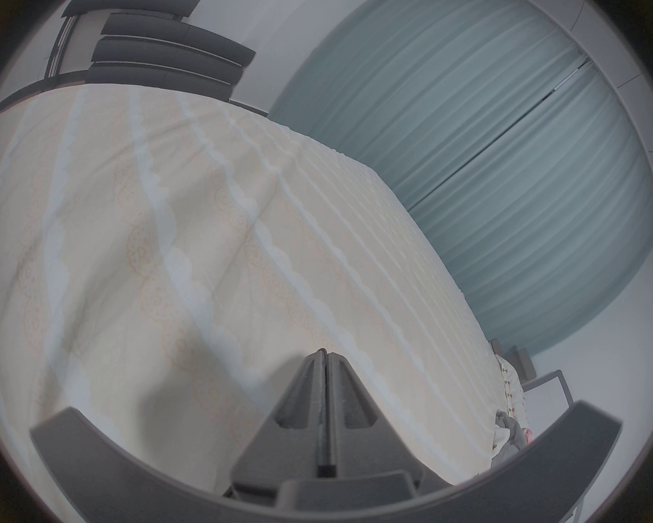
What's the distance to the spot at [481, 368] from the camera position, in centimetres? 45.9 cm
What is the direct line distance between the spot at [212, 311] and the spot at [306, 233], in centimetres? 12.8 cm
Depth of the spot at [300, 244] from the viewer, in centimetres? 18.3 cm
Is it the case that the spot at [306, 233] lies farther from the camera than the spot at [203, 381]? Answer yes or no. Yes
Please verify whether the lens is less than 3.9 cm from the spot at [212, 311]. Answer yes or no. No
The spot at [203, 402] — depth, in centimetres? 6.5 cm
